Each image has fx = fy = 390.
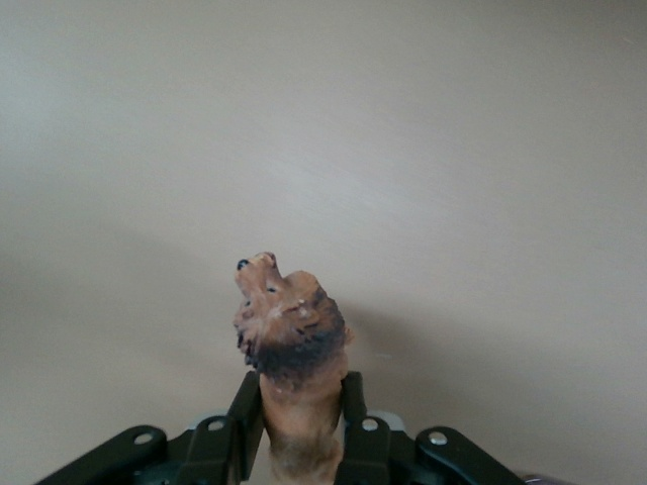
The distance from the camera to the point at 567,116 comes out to 10.2 inches.
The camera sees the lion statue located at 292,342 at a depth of 4.3 inches.
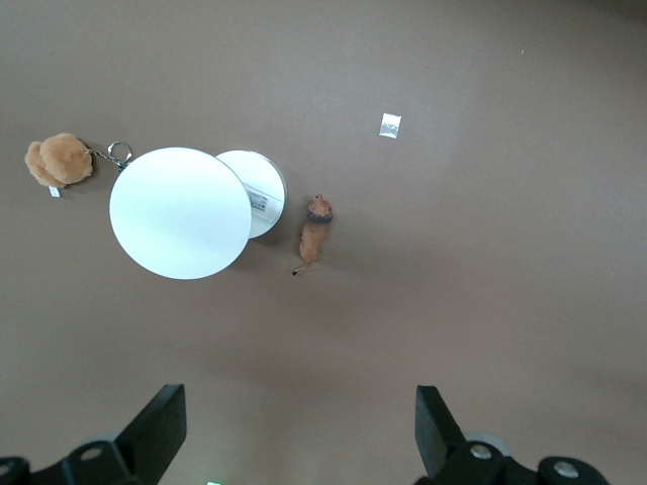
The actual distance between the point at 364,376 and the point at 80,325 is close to 17.5 inches.
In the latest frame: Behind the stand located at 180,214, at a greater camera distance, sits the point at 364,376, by 11.2 inches.
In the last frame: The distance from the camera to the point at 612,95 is 20.5 inches.
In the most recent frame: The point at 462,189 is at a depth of 21.6 inches.
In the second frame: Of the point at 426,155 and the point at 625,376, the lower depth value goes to the point at 426,155.
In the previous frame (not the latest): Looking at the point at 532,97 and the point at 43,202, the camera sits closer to the point at 532,97.
